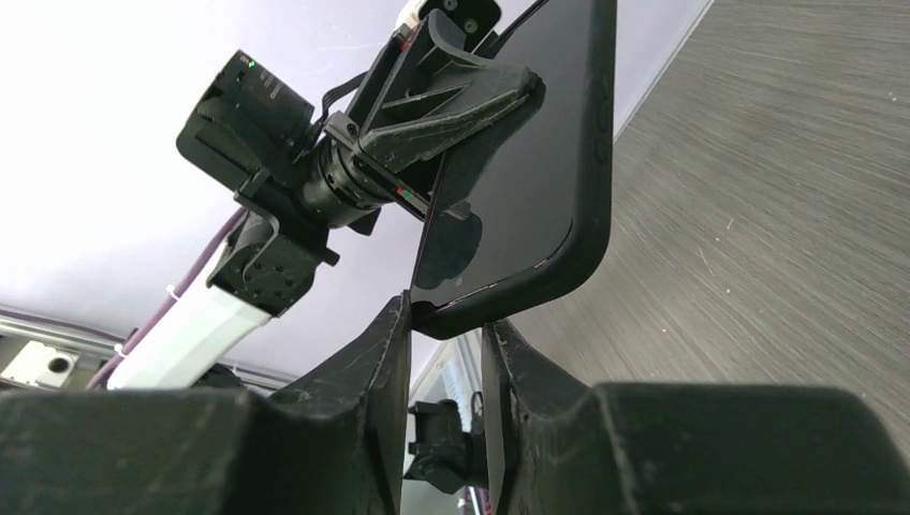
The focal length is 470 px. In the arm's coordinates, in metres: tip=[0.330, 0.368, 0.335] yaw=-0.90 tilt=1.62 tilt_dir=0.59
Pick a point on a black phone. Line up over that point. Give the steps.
Black phone: pixel (516, 225)
Going straight down, the gripper lands at: (901, 496)
Gap right in the picture ≈ 0.040 m, ignoring height (the point only appears left of the landing spot because of the viewpoint)
Gap up in the picture ≈ 0.001 m
Picture right, in the arm's axes = (cos(yaw), sin(yaw)) = (cos(-0.90), sin(-0.90)) = (0.622, -0.783)
Picture up, in the arm's axes = (-sin(yaw), cos(yaw)) = (0.783, 0.622)
Move = gap right * picture right + gap up * picture up = 0.040 * (0.622, -0.783) + 0.001 * (0.783, 0.622) = (0.026, -0.031) m
Goal = tip + move = (0.330, 0.368) + (0.026, -0.031) = (0.356, 0.337) m
Length of the move = sqrt(0.026^2 + (-0.031)^2) = 0.040 m
Lined up already (within 0.02 m)? 0.040 >= 0.02, so no
